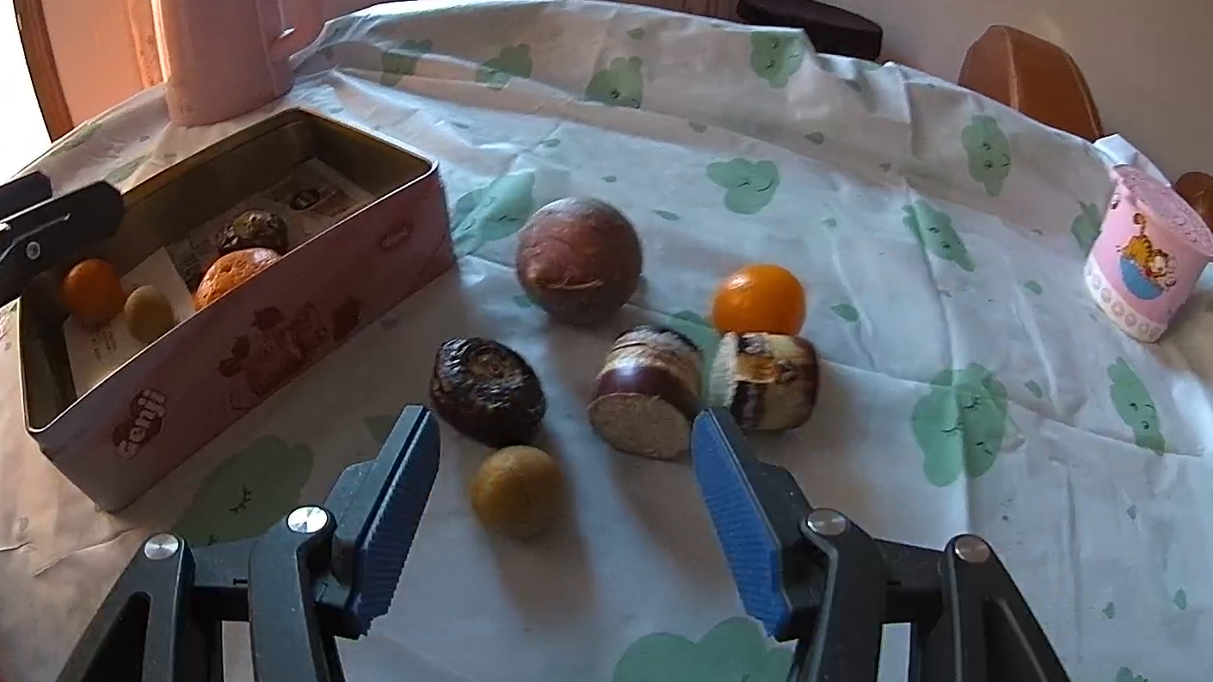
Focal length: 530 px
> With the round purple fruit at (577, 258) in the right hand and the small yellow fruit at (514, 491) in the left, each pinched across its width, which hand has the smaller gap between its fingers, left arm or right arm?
Left arm
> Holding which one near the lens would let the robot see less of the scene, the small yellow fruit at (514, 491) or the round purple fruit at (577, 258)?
The round purple fruit
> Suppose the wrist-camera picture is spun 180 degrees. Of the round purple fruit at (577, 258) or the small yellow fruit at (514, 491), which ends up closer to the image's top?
The small yellow fruit
